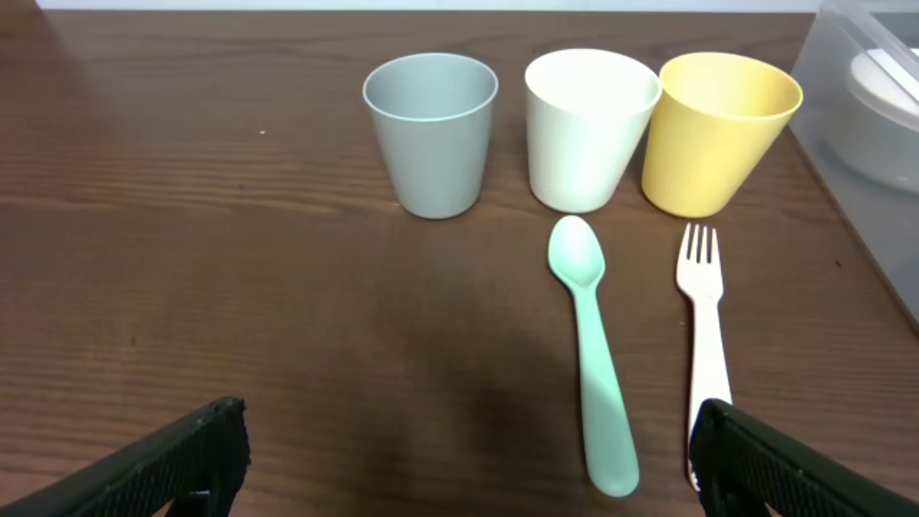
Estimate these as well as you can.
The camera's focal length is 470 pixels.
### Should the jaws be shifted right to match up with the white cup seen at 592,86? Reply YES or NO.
YES

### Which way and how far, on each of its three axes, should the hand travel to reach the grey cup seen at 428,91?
left 2.2 centimetres, up 3.7 centimetres, forward 24.8 centimetres

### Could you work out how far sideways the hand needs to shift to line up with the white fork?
right 13.8 centimetres

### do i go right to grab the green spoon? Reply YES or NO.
YES

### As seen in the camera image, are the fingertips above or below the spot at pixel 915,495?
above

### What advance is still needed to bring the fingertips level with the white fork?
about 16.4 centimetres

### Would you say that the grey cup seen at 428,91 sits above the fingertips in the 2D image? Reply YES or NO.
YES

